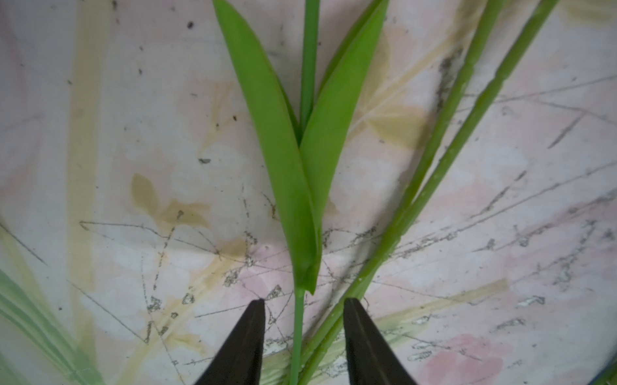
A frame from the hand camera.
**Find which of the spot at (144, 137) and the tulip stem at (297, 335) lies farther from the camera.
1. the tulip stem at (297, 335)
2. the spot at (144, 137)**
1

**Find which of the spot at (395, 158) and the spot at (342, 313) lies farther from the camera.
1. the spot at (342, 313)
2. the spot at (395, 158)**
1

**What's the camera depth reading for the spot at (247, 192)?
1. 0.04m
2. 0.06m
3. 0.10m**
3

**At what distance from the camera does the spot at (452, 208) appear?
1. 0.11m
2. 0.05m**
1

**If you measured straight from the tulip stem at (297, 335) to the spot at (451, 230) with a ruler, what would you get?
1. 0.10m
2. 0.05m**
1

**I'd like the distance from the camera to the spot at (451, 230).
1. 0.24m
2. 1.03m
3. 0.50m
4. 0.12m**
4

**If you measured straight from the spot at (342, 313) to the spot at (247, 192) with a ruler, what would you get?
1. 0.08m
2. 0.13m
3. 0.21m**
1

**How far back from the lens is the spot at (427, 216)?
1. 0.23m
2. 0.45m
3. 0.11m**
3

